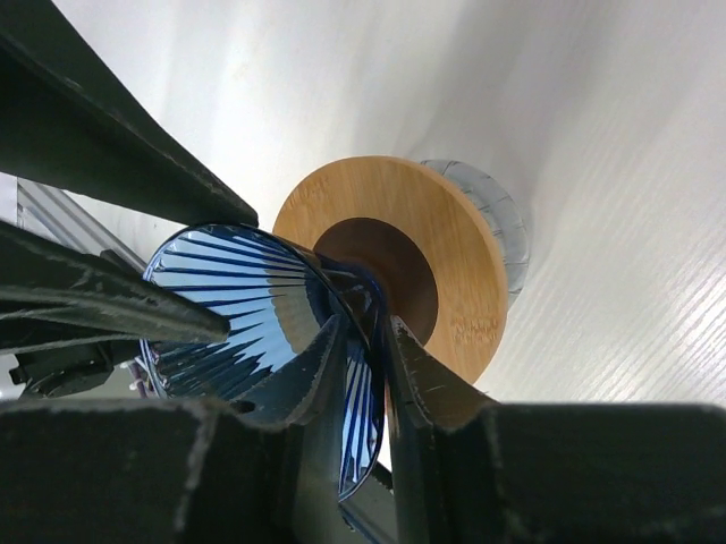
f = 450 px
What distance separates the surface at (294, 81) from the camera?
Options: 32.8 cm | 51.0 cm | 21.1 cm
32.8 cm
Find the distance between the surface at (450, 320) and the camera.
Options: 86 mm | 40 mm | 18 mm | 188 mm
188 mm
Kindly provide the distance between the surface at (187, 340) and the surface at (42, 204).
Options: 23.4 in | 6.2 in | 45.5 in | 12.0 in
23.4 in
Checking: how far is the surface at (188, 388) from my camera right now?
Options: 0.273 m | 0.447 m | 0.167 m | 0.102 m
0.167 m
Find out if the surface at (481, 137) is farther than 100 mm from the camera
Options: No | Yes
Yes
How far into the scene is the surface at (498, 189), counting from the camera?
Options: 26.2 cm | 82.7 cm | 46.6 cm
26.2 cm
